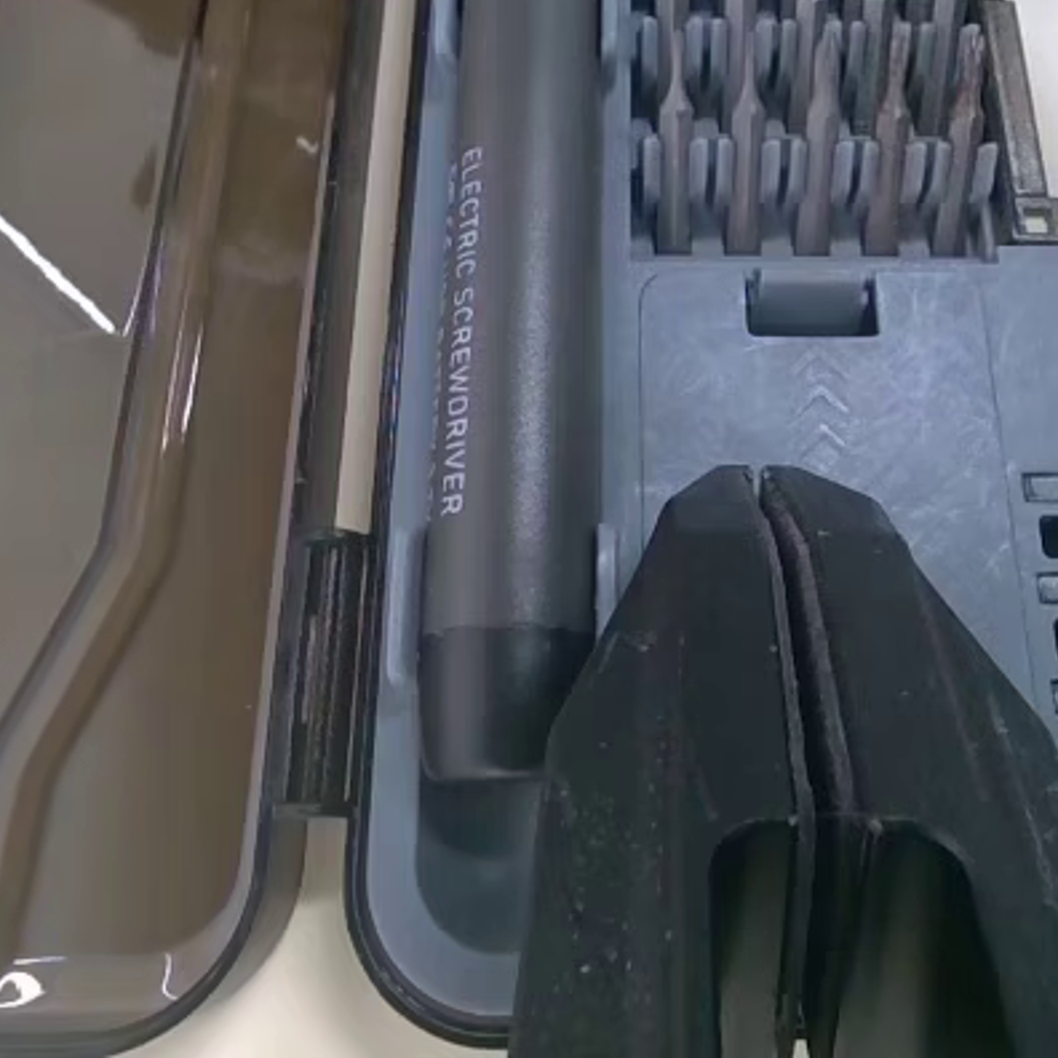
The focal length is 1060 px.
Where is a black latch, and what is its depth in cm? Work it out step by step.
Pixel: (327, 685)
Edges: (316, 813), (336, 533)
Size in the image = sqrt((336 - 316)^2 + (813 - 533)^2) = 281 px
Real size: about 2.9 cm
Depth = focal length * real size / size in the image = 1060 * 2.9 / 281 = 10.9 cm
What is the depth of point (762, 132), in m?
0.122
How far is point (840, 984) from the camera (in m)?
0.061
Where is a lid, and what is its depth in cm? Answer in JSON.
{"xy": [73, 14], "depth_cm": 14.9}
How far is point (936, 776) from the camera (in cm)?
5.8
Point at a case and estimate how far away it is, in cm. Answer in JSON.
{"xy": [108, 650], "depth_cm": 11.6}
